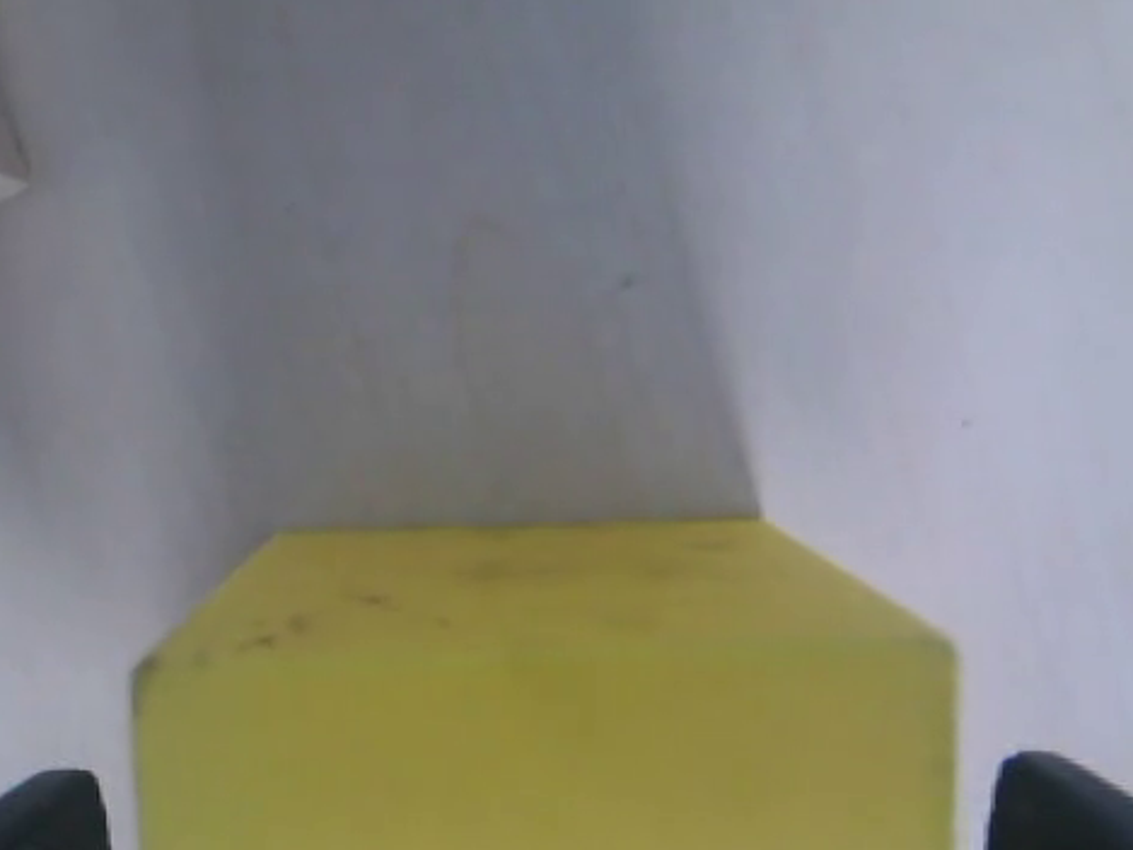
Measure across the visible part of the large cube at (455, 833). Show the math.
Real size ≈ 5.7 cm
Edges: (143, 833), (948, 833)
Size in pixels = 948 − 143 = 805 px
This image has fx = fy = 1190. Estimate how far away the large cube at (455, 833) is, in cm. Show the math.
Distance from the camera = focal length × real size ÷ size in pixels = 1190 × 5.7 ÷ 805 = 8.4 cm
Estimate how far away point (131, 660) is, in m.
0.144
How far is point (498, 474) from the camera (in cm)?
14.3
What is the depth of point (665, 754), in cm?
8.5
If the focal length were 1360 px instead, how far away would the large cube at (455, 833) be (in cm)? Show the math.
Distance from the camera = focal length × real size ÷ size in pixels = 1360 × 5.7 ÷ 805 = 9.6 cm
